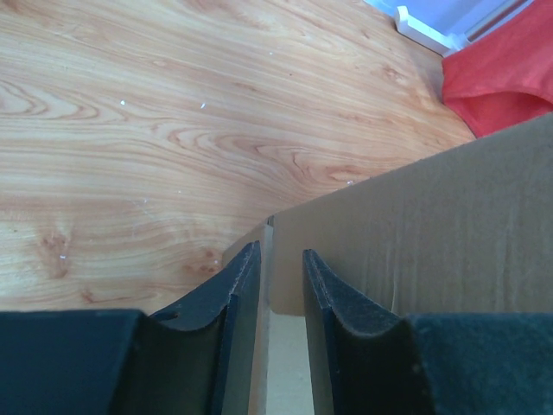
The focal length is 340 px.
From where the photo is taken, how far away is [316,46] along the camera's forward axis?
422mm

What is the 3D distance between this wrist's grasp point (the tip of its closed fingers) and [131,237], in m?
0.11

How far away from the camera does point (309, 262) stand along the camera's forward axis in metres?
0.12

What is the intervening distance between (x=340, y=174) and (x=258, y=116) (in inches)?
4.05

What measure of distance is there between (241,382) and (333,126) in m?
0.32

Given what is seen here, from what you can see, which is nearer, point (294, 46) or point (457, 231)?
point (457, 231)

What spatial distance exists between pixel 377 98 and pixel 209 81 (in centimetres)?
25.1

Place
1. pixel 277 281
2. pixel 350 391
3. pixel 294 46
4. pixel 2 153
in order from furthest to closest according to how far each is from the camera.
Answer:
1. pixel 294 46
2. pixel 2 153
3. pixel 277 281
4. pixel 350 391

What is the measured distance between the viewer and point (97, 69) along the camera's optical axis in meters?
0.24

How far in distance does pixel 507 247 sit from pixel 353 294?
0.04 m

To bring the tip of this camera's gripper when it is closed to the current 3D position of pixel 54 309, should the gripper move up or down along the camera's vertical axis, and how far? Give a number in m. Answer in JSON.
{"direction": "down", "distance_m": 0.034}

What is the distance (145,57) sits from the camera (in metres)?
0.27

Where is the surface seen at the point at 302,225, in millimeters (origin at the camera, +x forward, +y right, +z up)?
(161, 10, -7)

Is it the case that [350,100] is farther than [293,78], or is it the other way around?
[350,100]

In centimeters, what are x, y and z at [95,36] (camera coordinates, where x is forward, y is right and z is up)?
(25.3, -14.1, 13.2)

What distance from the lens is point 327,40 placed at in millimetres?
443

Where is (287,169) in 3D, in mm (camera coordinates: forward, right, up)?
(311, 5, 38)

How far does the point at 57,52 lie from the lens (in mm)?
232

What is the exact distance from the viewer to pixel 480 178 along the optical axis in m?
0.09

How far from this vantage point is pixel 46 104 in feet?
0.70

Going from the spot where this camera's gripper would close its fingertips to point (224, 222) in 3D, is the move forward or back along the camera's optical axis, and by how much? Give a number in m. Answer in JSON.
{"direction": "forward", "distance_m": 0.104}

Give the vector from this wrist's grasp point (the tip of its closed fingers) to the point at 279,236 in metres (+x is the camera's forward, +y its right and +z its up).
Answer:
(0.030, 0.000, 0.005)

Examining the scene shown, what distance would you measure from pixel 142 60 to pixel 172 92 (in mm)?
34

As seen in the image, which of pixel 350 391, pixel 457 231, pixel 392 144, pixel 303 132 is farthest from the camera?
pixel 392 144

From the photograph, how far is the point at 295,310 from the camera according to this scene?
0.497 feet

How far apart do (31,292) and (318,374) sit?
6.55 inches
